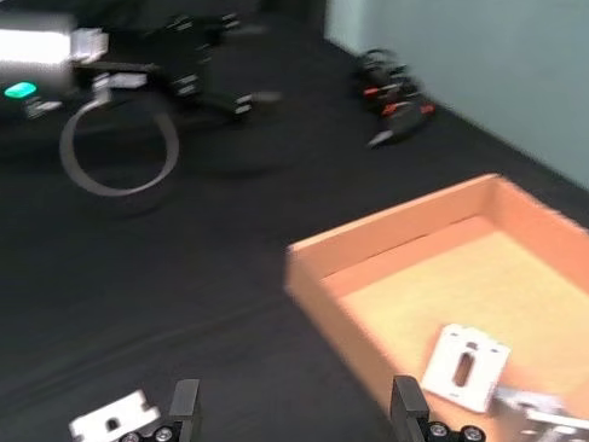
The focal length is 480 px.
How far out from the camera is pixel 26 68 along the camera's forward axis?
311 millimetres

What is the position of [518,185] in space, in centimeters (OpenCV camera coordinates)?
(21.4, -3.4, 47.2)

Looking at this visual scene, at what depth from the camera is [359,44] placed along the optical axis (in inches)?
44.56

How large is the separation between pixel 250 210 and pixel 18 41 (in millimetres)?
209

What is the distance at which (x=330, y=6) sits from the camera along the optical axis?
1.02 meters

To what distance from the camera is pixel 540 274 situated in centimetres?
37.5

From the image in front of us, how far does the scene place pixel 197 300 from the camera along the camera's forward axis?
0.32 m

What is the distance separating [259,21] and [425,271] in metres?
0.58

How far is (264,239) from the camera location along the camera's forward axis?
376mm

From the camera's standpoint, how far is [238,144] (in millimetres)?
482

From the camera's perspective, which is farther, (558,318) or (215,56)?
(215,56)

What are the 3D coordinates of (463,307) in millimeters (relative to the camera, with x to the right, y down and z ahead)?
(118, 61, 341)

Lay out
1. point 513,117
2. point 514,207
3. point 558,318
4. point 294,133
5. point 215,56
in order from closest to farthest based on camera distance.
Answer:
point 558,318
point 514,207
point 294,133
point 215,56
point 513,117

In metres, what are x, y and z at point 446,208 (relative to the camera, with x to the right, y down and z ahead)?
(0.122, -0.010, 0.392)

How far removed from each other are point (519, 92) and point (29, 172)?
0.75 meters

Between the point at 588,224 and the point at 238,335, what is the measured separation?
1.083 feet

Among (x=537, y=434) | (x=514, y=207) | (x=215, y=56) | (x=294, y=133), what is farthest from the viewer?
(x=215, y=56)

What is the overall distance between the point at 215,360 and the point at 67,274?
5.07 inches

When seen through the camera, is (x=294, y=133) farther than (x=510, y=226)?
Yes

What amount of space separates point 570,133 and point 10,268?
786 millimetres

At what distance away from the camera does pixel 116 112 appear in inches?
19.81

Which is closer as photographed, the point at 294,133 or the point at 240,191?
the point at 240,191

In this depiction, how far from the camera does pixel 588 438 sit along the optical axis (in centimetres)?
23.7
